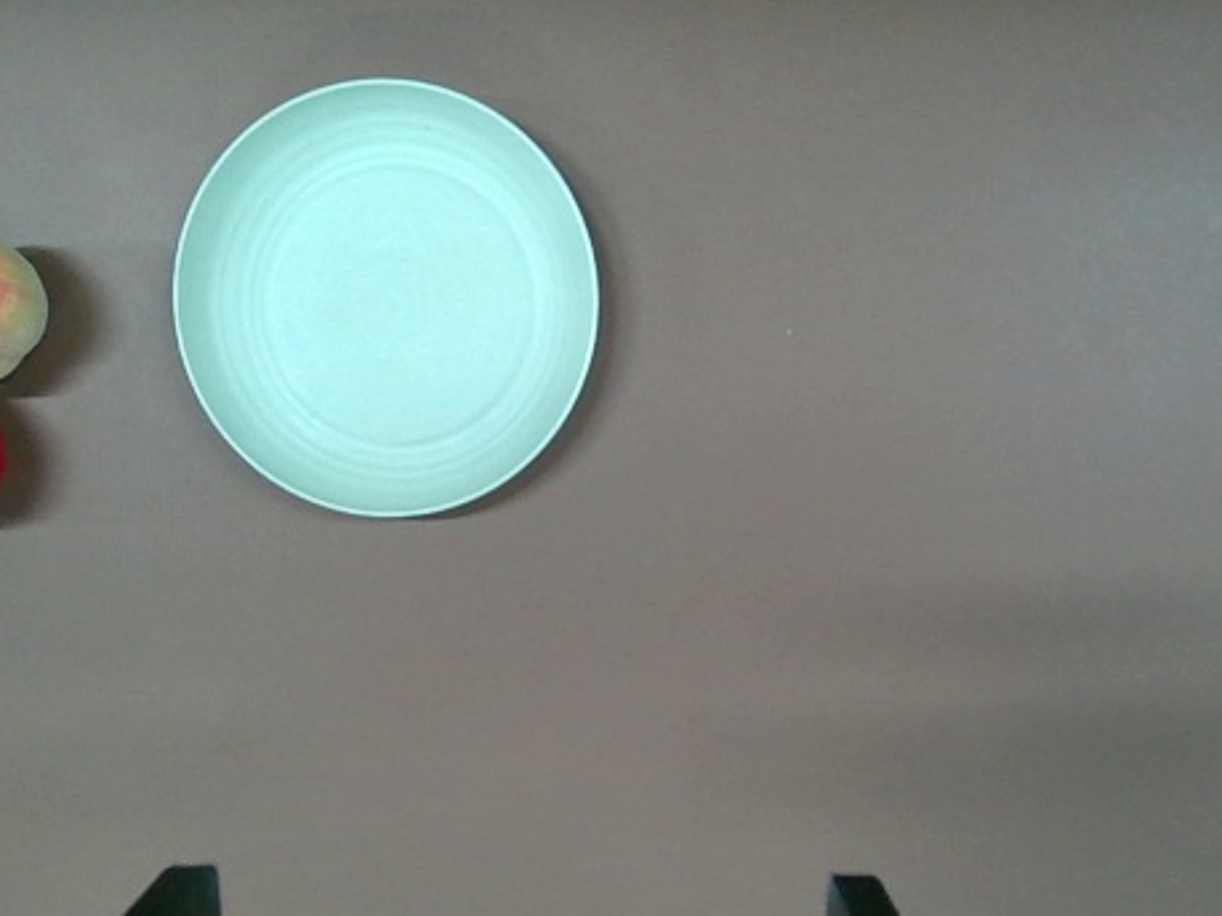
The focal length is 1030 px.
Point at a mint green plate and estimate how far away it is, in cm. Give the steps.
Position in the image: (390, 286)
Edges: (386, 81), (386, 515)
Apparent size = 515 - 81 = 434 px
Real size ~ 22.7 cm
Distance from the camera = focal length * real size / apparent size = 1030 * 22.7 / 434 = 53.9 cm
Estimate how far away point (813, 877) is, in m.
0.583
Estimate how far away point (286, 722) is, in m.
0.593
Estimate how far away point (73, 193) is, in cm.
56.9
